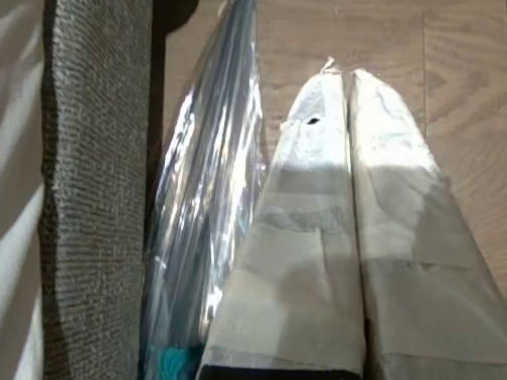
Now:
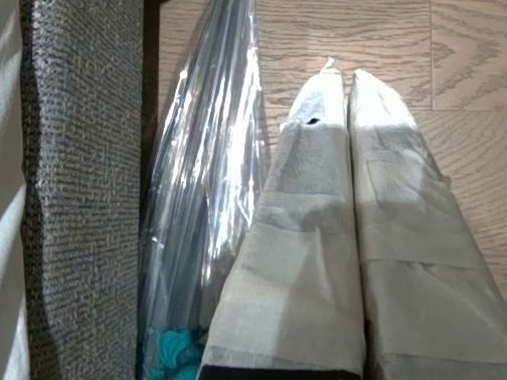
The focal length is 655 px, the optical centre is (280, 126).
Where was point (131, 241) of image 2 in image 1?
[136, 256]
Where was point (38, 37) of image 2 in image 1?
[58, 51]
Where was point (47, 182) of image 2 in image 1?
[63, 185]
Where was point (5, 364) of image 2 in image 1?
[22, 349]
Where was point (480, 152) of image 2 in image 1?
[473, 177]
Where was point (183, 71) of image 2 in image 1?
[187, 98]
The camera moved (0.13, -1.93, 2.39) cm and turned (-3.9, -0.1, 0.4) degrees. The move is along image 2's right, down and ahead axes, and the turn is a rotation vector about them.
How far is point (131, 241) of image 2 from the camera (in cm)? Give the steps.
Same point in image 1: (136, 256)
Lens distortion: small
Corrected for the turn = (136, 256) rotated by (3.9, 0.1, -0.4) degrees = (140, 211)
Shift in y = 211 - 241 = -30 px
Pixels from centre = 211 - 126 = 85 px
Depth = (focal length · move down - pixels from centre · move ahead) / shift = (655 · (-1.93) - 85 · 2.39) / (-30) = (-1264.15 - 203.15) / (-30) = -1467.3 / (-30) = 48.9 cm
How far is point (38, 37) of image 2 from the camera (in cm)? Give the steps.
Same point in image 1: (58, 51)
Lens distortion: small
Corrected for the turn = (58, 51) rotated by (3.9, 0.1, -0.4) degrees = (56, 7)
Shift in y = 7 - 37 = -30 px
Pixels from centre = 7 - 126 = -119 px
Depth = (focal length · move down - pixels from centre · move ahead) / shift = (655 · (-1.93) - (-119) · 2.39) / (-30) = (-1264.15 - (-284.41)) / (-30) = -979.74 / (-30) = 32.7 cm
